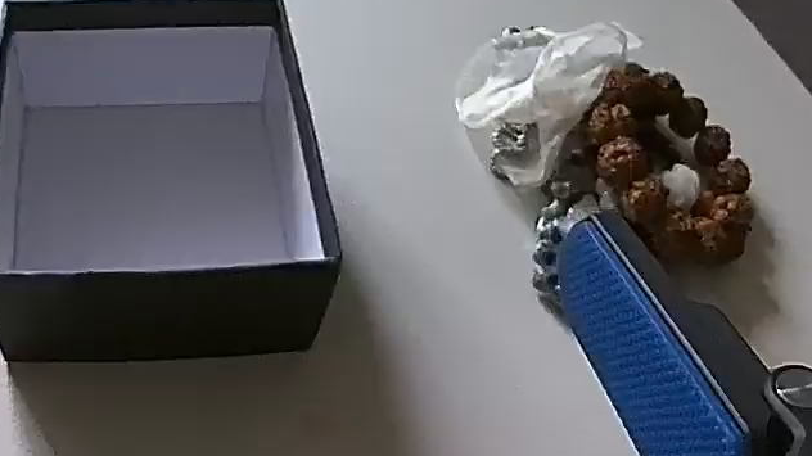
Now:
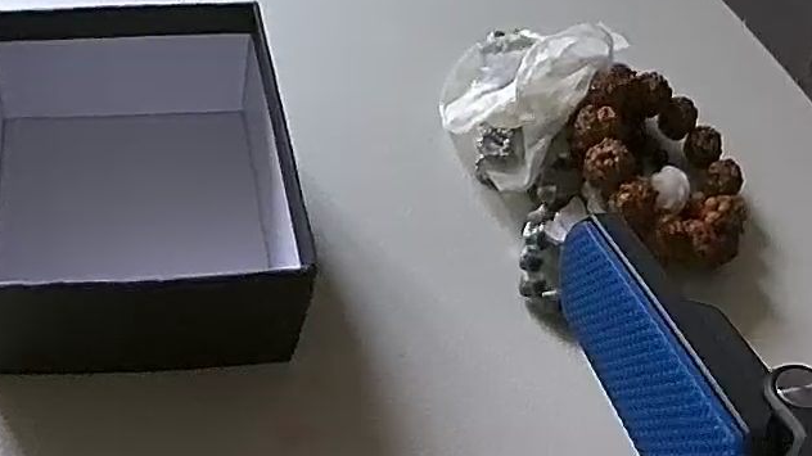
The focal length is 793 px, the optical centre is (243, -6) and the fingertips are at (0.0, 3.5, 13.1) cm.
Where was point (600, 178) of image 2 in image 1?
[613, 175]
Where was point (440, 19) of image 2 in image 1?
[456, 15]
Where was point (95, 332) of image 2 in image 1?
[118, 320]
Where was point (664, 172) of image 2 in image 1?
[675, 170]
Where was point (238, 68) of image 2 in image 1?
[260, 60]
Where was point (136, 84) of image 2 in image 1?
[160, 74]
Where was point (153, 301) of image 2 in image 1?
[176, 290]
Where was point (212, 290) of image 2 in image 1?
[234, 281]
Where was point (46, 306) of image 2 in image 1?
[70, 295]
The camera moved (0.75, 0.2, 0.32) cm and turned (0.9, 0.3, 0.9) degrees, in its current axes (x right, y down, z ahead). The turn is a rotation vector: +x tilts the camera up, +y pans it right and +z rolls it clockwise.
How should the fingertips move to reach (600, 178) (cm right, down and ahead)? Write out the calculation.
In image 1: (613, 175)
Lens distortion: too large to triangulate
Estimated depth ≈ 26.5 cm
Right of the camera ≈ 13.1 cm
Down from the camera ≈ 6.8 cm
Offset = (right, down, depth) - fingertips = (13.1, 6.8, 26.5) - (0.0, 3.5, 13.1) = (13.1, 3.3, 13.4) cm
If I closed now, would that point be between the fingertips? no
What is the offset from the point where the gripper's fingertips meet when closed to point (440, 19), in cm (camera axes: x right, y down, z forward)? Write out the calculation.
In image 1: (456, 15)
Lens distortion: too large to triangulate
Estimated depth ≈ 37.5 cm
Right of the camera ≈ 9.5 cm
Down from the camera ≈ 1.2 cm
Offset = (right, down, depth) - fingertips = (9.5, 1.2, 37.5) - (0.0, 3.5, 13.1) = (9.5, -2.3, 24.4) cm
If I closed now, would that point be between the fingertips? no
